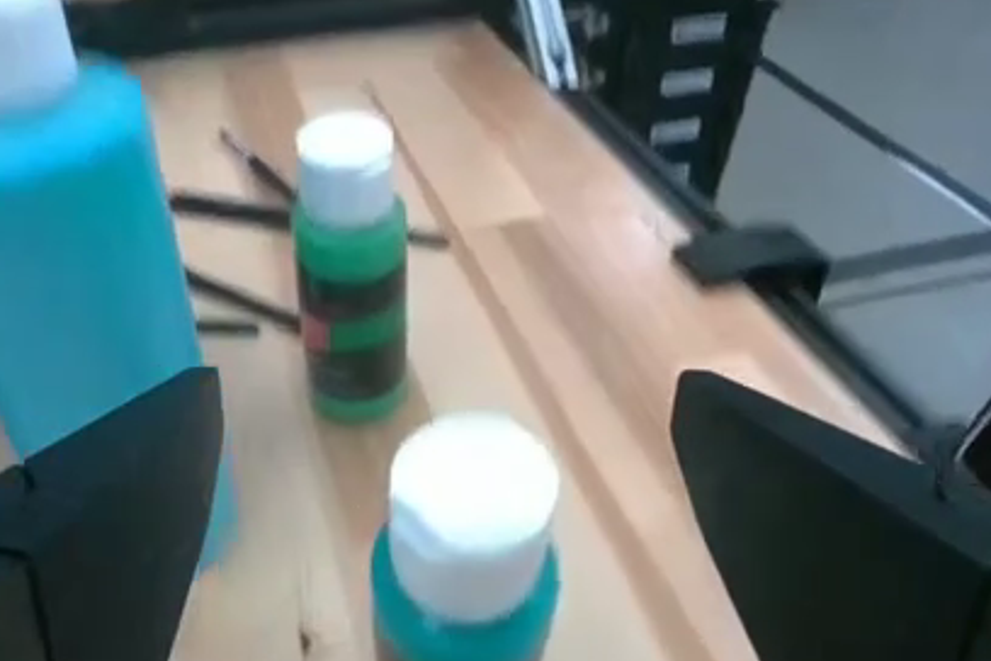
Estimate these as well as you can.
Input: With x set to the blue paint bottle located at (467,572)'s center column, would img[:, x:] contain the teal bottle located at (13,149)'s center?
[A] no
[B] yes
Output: [A] no
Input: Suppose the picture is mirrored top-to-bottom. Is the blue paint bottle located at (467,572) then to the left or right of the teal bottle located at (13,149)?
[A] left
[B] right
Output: [B] right
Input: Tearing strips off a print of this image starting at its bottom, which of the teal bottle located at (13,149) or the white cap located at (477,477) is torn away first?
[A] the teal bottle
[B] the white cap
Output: [B] the white cap
